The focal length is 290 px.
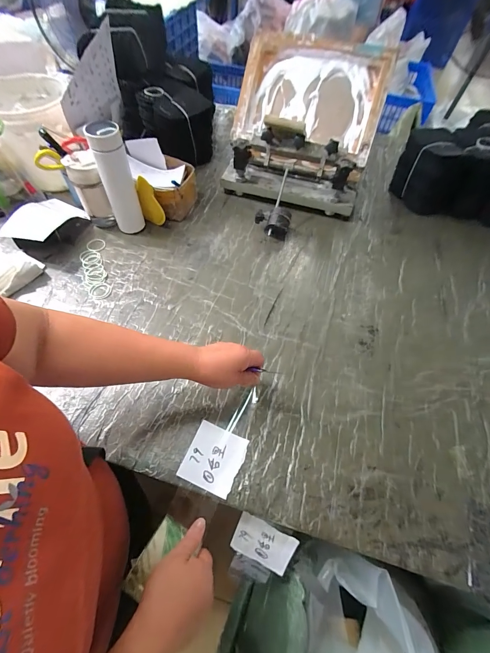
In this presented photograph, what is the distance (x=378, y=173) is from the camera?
89.5 centimetres

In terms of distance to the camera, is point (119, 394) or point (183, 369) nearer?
point (183, 369)

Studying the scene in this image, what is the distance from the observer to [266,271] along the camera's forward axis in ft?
2.282

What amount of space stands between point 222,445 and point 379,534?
255mm

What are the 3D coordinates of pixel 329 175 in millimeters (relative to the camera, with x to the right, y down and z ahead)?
(214, -383, 739)

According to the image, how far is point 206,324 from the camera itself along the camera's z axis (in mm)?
600

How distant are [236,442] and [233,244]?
477 mm

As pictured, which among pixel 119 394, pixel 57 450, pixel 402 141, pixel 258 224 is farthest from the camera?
pixel 402 141

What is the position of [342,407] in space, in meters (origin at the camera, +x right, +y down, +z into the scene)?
(0.172, 0.143, 0.512)

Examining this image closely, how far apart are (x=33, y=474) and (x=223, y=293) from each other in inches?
19.36

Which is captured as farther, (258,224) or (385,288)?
(258,224)

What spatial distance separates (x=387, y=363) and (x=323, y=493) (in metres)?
0.272

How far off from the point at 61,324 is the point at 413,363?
59.4 cm

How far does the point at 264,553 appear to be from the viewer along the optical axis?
0.452 meters

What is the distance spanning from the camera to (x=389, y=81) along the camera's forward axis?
2.223 ft

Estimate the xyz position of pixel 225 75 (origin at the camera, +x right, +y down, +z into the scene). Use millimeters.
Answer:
(-135, -1764, 2044)

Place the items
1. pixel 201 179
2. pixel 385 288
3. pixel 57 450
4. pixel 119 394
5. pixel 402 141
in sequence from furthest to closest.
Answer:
pixel 402 141 → pixel 201 179 → pixel 385 288 → pixel 119 394 → pixel 57 450

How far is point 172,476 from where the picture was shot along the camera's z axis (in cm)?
44.3

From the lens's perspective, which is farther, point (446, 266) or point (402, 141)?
point (402, 141)

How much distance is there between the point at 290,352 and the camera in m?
0.573

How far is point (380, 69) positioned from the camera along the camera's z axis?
689 millimetres

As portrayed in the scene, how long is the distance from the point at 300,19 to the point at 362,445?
2.410 metres

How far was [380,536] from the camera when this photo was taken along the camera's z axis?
1.347 feet
